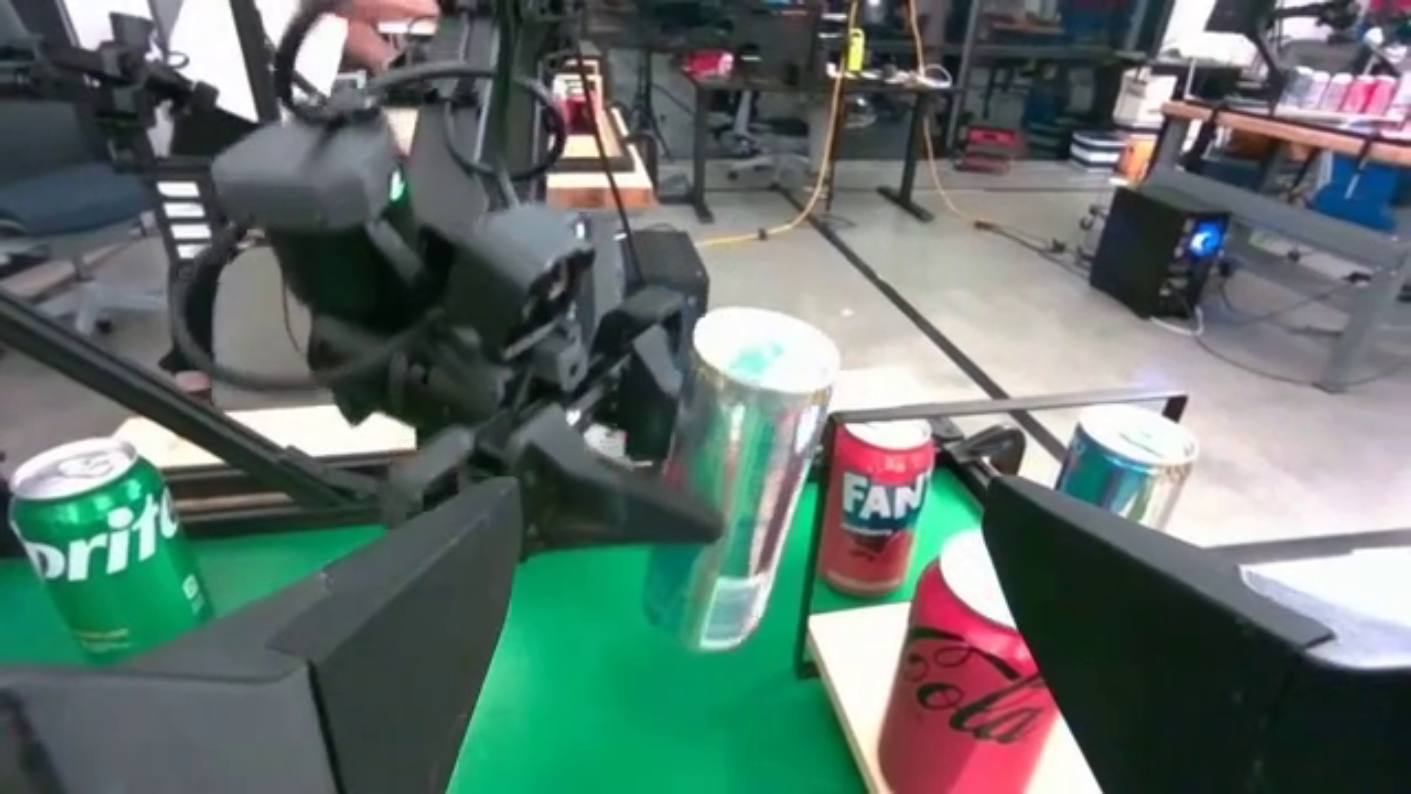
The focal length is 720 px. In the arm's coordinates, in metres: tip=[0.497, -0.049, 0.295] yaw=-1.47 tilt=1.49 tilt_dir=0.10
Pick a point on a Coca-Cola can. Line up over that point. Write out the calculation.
Coca-Cola can: at (982, 673)
Going straight down, the gripper lands: below the picture
Offset right in the picture ≈ 0.096 m
Offset up in the picture ≈ 0.102 m
Picture right, in the arm's axes = (cos(yaw), sin(yaw)) = (cos(-1.47), sin(-1.47)) = (0.101, -0.995)
Picture up, in the arm's axes = (-sin(yaw), cos(yaw)) = (0.995, 0.101)
Move = offset right * picture right + offset up * picture up = 0.096 * (0.101, -0.995) + 0.102 * (0.995, 0.101) = (0.111, -0.085) m
Target = tip + move = (0.497, -0.049) + (0.111, -0.085) = (0.608, -0.134) m
Length of the move = sqrt(0.111^2 + (-0.085)^2) = 0.140 m
Lined up already (within 0.02 m)? 0.140 >= 0.02, so no
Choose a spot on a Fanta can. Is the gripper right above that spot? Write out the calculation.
Fanta can: at (876, 503)
Going straight down, the gripper lands: below the picture
Offset right in the picture ≈ 0.102 m
Offset up in the picture ≈ 0.284 m
Picture right, in the arm's axes = (cos(yaw), sin(yaw)) = (cos(-1.47), sin(-1.47)) = (0.101, -0.995)
Picture up, in the arm's axes = (-sin(yaw), cos(yaw)) = (0.995, 0.101)
Move = offset right * picture right + offset up * picture up = 0.102 * (0.101, -0.995) + 0.284 * (0.995, 0.101) = (0.293, -0.073) m
Target = tip + move = (0.497, -0.049) + (0.293, -0.073) = (0.790, -0.122) m
Length of the move = sqrt(0.293^2 + (-0.073)^2) = 0.302 m
Lined up (within 0.02 m)? 0.302 >= 0.02, so no
